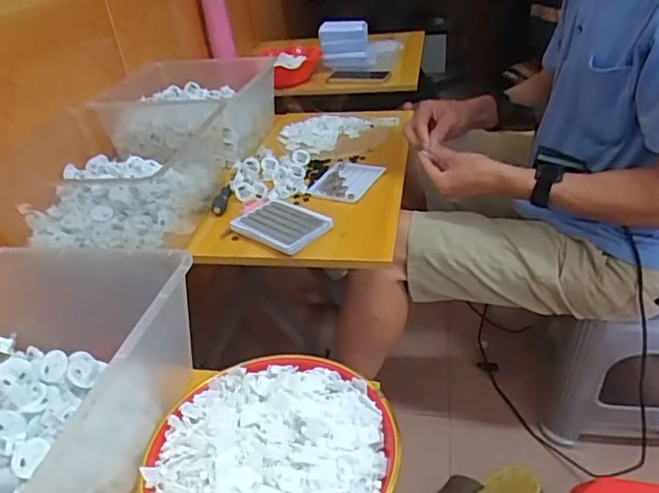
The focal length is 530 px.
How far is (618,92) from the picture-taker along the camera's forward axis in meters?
0.674

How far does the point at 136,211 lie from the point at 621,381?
0.857 metres

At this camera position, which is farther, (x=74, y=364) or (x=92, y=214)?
(x=92, y=214)

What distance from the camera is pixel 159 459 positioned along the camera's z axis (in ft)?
1.530

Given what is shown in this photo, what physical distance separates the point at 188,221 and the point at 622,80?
2.058 ft

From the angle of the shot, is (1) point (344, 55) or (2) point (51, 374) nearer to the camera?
(2) point (51, 374)

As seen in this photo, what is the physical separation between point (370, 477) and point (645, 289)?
541 millimetres

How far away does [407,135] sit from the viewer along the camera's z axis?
0.877m

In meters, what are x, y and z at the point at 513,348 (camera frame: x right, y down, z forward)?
(0.414, 0.229, 1.199)

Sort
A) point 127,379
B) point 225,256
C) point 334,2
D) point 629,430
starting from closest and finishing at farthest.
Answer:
point 127,379 < point 225,256 < point 629,430 < point 334,2

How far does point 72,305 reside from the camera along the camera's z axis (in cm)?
61.8

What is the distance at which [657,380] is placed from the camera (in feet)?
2.941

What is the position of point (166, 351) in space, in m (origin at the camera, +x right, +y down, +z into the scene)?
(-0.173, 0.111, 0.568)

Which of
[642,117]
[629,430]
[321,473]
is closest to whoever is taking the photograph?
[321,473]

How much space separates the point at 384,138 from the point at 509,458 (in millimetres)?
661

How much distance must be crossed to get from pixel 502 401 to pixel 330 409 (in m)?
0.732

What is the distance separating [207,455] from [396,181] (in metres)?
0.608

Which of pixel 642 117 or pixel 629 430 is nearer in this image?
pixel 642 117

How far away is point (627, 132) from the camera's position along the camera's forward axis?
700 mm

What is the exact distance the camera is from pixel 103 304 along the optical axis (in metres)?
0.613

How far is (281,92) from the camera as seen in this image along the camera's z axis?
131.4 cm

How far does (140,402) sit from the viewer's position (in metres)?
0.518

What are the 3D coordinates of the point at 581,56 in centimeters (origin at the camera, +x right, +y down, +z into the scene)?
(33.8, -25.5, 71.6)
